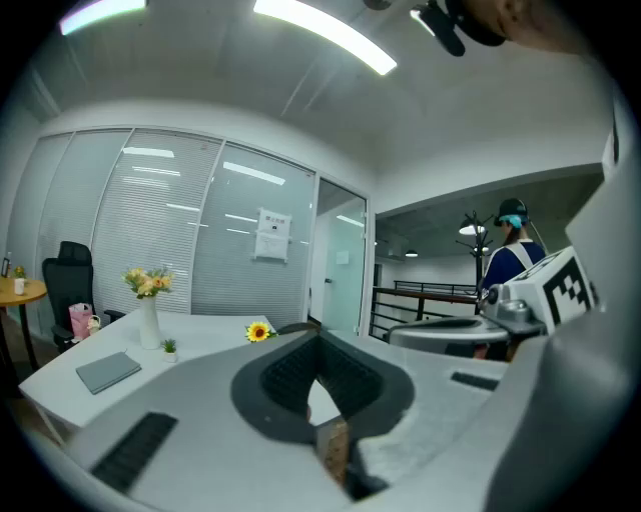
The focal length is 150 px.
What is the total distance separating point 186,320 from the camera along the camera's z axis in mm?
747

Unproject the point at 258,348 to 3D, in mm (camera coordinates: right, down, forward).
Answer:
(-33, 51, 72)

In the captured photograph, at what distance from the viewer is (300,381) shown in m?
0.079

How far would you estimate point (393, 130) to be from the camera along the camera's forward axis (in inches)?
81.22

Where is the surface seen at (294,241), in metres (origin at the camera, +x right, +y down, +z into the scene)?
(-0.257, -0.152, 1.563)

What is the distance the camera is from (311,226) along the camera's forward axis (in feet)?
5.539

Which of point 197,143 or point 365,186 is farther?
point 365,186

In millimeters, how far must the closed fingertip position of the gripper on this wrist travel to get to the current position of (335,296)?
2582

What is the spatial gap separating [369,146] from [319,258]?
7.719ft

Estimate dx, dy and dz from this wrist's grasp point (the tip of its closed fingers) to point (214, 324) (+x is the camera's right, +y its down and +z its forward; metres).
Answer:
(-0.674, 0.385, 0.693)

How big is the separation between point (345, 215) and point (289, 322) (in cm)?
194.5

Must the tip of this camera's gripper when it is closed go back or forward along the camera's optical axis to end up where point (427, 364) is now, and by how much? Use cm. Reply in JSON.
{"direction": "back", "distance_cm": 6.2}

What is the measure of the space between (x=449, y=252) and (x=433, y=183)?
1861 mm

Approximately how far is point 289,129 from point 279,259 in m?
1.626

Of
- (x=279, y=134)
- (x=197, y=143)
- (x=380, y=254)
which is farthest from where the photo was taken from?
(x=380, y=254)

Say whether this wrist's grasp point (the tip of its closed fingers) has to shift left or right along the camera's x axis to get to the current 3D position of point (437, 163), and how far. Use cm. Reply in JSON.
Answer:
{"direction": "right", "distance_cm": 154.1}

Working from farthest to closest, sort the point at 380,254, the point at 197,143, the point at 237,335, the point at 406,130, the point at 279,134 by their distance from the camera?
the point at 380,254, the point at 406,130, the point at 279,134, the point at 197,143, the point at 237,335

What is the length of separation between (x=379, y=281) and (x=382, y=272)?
0.751 feet

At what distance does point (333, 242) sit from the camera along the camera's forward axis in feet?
9.112

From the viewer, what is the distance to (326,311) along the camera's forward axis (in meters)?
2.725

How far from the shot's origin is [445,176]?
4.696 feet

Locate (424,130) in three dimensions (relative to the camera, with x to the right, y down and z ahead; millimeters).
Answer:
(1574, -1897, 1605)

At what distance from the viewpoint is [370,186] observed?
7.633 ft

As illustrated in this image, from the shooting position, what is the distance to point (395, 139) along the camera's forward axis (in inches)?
80.73

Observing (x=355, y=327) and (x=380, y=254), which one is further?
(x=380, y=254)

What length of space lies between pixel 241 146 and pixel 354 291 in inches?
93.40

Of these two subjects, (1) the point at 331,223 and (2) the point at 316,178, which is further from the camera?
(1) the point at 331,223
